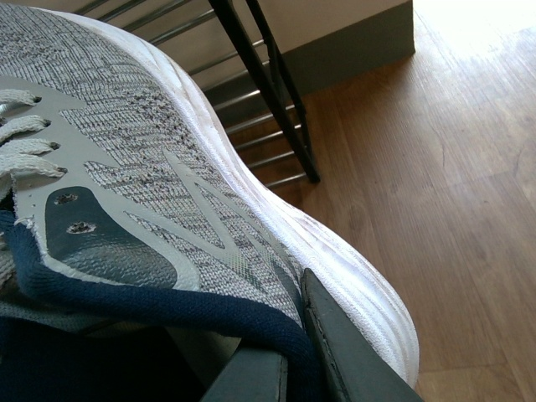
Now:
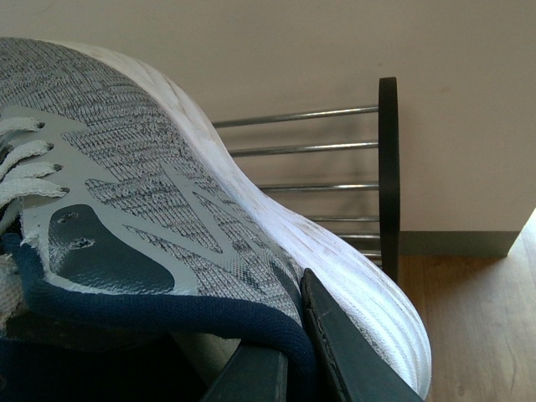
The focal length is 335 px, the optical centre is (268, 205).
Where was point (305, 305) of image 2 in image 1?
on the gripper
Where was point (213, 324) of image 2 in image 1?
on the gripper
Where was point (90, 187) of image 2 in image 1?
moved
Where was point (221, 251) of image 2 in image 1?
moved
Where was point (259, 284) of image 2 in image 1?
moved
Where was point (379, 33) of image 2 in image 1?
out of view
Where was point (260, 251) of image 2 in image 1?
moved
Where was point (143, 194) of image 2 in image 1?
moved
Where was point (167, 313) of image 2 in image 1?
on the gripper
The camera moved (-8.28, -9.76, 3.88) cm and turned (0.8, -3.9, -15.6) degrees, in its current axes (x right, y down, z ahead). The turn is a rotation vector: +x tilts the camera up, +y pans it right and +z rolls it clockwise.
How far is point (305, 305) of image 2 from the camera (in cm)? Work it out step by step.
Same point in image 1: it moves with the camera, so can't triangulate
Depth ≈ 8.1 cm
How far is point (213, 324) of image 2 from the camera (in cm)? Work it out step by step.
Same point in image 1: it moves with the camera, so can't triangulate
Depth ≈ 6.4 cm
